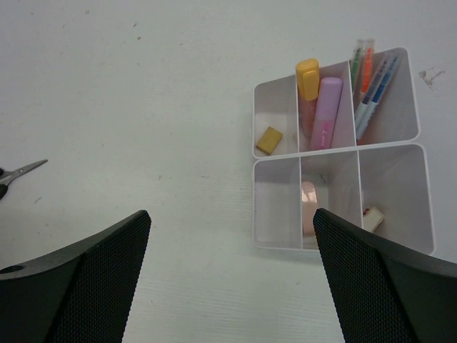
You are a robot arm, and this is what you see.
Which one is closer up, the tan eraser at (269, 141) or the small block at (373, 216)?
The small block.

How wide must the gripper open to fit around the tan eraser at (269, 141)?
2.3 centimeters.

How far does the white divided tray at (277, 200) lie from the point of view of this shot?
36.7 centimeters.

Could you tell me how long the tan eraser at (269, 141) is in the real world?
3.5 centimeters.

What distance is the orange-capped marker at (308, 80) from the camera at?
29.0 centimeters.

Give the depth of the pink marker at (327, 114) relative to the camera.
31.6 centimeters.

